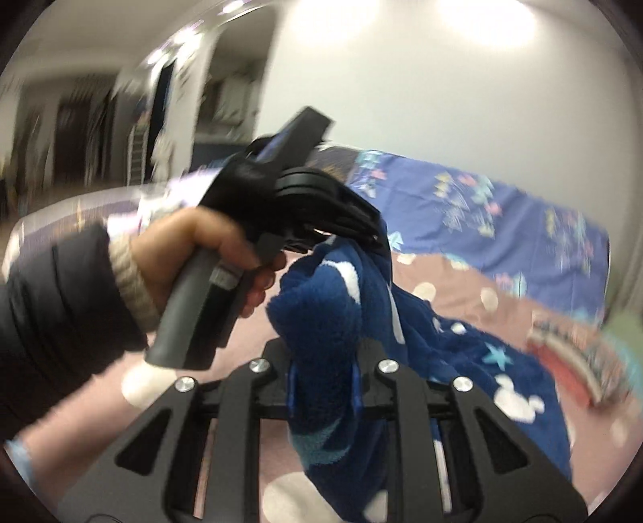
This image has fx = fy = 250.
Find the depth of the handle @ (225, 277). A rough figure will do. Spell it out.
=> thirteen centimetres
Find the depth of the spot at (349, 185). A rough figure will do. Spell it out.
=> one hundred eighteen centimetres
Find the depth of the spot at (338, 87). A rough figure will do. Spell it out.
=> one hundred thirty-two centimetres
Find the depth of the spot at (490, 271). A rough figure will do. Spell it out.
=> eighty-five centimetres
Find the depth of the spot at (189, 164). A rough figure will do. Spell it out.
=> two hundred fifty-six centimetres
Find the depth of the spot at (329, 162). A rough figure will do. Spell it out.
=> one hundred twenty-seven centimetres
